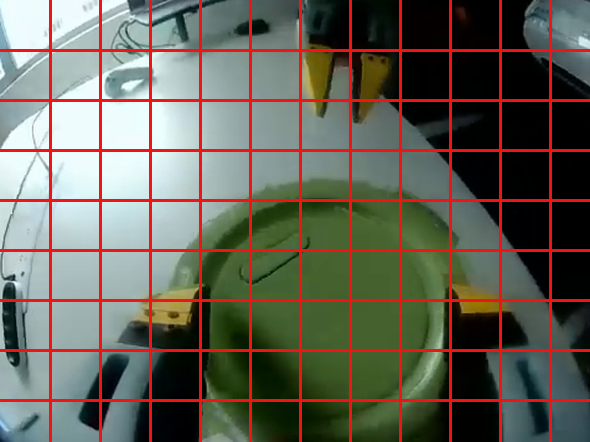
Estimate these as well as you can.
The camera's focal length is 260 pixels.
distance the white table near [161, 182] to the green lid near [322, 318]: 9.9 inches.
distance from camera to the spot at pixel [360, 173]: 10.6 inches.
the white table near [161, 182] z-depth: 11.2 inches.
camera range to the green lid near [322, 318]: 5.0 inches.
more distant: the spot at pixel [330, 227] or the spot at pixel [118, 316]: The spot at pixel [118, 316].
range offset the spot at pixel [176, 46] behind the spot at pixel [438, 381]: 19.9 inches.
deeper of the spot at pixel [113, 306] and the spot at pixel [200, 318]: The spot at pixel [113, 306].
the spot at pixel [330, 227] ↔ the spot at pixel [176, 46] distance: 30.6 inches.
